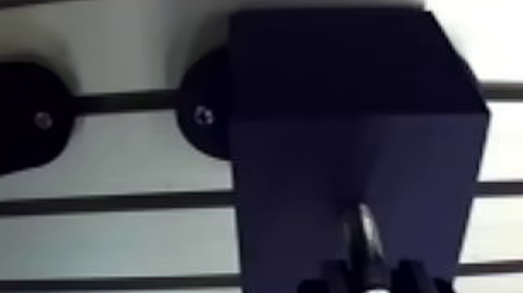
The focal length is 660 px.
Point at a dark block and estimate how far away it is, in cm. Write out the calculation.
Pixel: (358, 116)
Endpoints: (232, 155), (481, 148)
Size in the image = √((481 − 232)² + (155 − 148)²) = 249 px
Actual size ≈ 7.3 cm
Distance from the camera = focal length × actual size / size in the image = 660 × 7.3 / 249 = 19.3 cm
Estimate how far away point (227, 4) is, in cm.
23.0
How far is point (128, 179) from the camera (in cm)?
27.9
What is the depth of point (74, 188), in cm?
28.1
